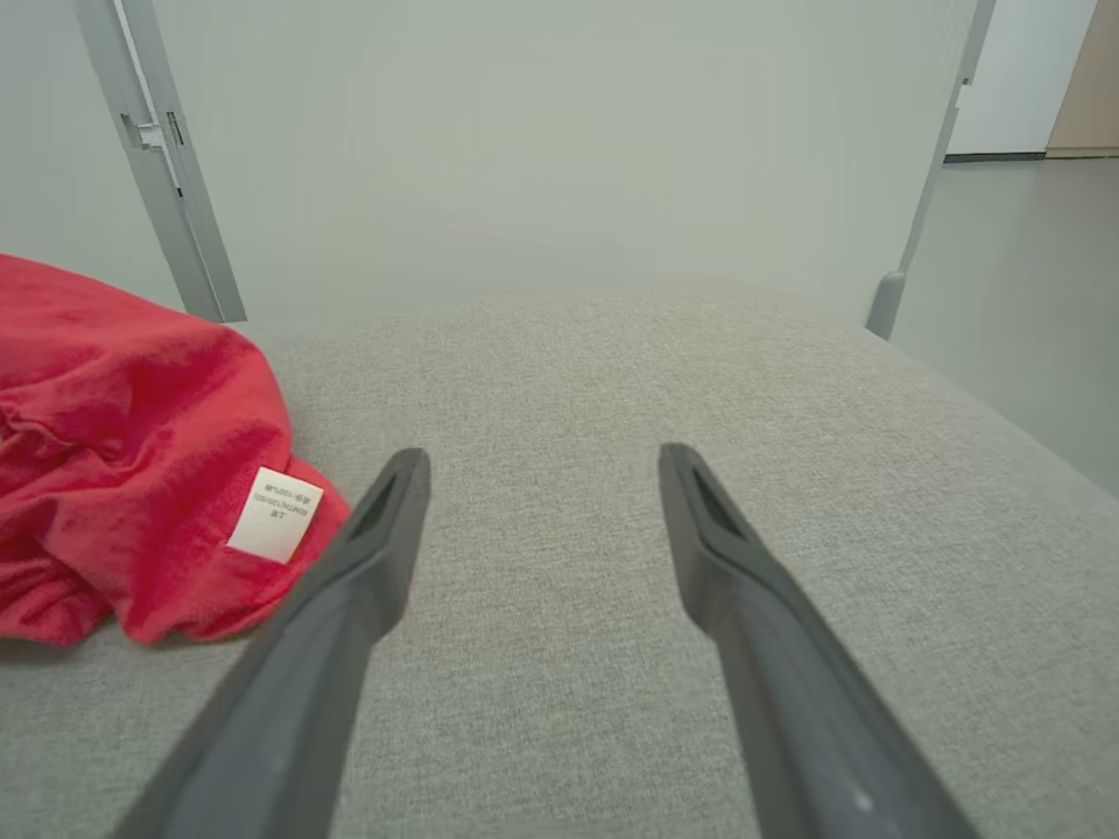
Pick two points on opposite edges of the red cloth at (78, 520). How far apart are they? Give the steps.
Real size ≈ 14.7 cm
Edges: (47, 642), (137, 298)
Size in pixels = √((137 − 47)² + (642 − 298)²) = 356 px
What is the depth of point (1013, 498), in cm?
26.9
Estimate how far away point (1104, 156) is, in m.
3.314
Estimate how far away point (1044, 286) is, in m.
2.026
